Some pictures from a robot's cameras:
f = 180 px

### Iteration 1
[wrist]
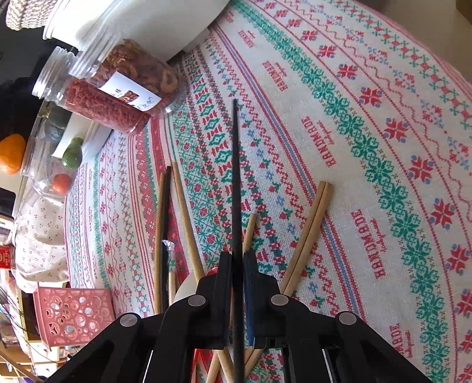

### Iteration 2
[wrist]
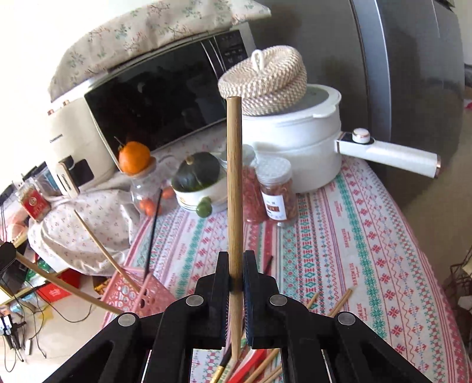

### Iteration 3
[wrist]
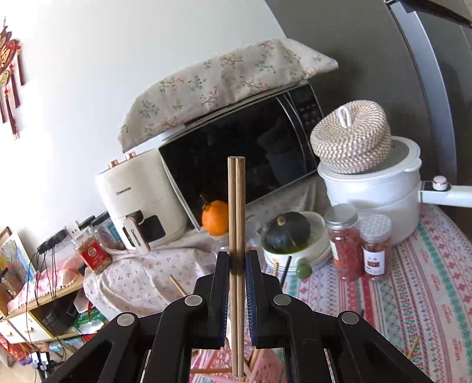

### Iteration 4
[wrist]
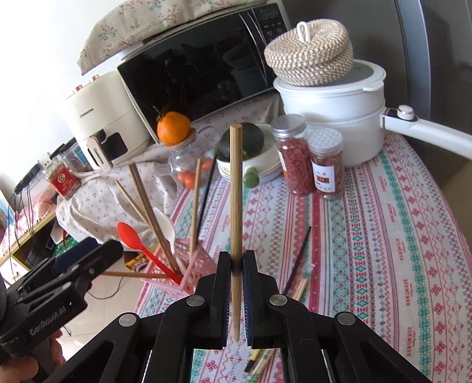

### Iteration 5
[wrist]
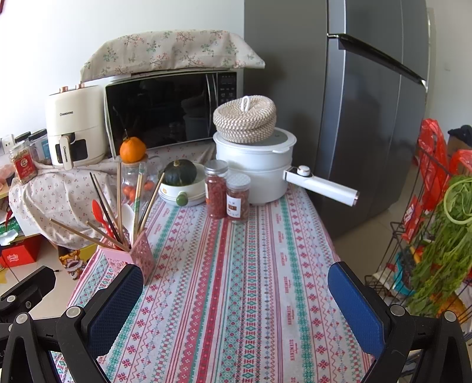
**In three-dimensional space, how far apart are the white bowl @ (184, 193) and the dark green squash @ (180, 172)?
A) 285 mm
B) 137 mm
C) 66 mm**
C

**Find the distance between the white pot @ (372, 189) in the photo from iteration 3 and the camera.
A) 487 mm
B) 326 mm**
B

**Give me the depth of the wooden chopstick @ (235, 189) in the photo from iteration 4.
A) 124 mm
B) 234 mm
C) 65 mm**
A

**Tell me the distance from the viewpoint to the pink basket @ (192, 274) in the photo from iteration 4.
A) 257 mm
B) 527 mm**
A

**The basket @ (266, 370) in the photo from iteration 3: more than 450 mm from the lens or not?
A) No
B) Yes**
A

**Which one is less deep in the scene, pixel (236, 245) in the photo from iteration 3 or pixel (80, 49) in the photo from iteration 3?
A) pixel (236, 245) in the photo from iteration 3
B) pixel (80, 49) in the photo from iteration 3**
A

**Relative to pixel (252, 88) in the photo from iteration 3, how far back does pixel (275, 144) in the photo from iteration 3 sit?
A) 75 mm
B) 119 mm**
A

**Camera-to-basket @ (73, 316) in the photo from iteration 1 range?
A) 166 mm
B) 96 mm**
A

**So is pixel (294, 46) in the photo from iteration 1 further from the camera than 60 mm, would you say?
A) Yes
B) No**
A

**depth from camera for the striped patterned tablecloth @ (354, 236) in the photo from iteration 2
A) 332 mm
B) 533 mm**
A

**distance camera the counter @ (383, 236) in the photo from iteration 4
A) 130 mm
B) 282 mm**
B

